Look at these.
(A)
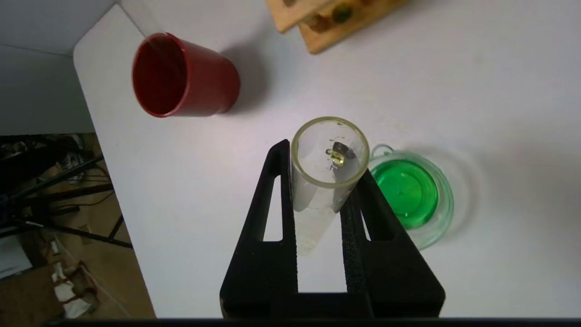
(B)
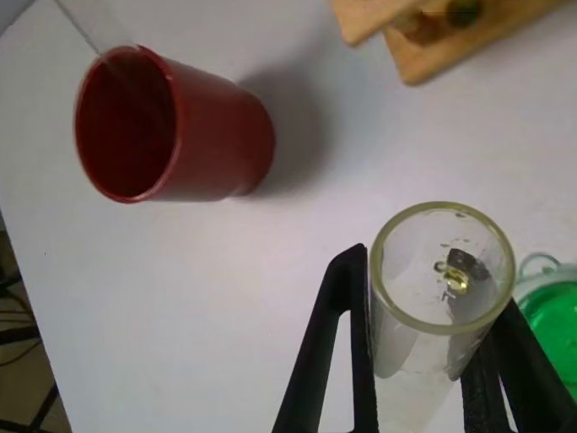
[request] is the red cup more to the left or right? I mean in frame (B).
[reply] left
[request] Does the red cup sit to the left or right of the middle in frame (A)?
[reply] left
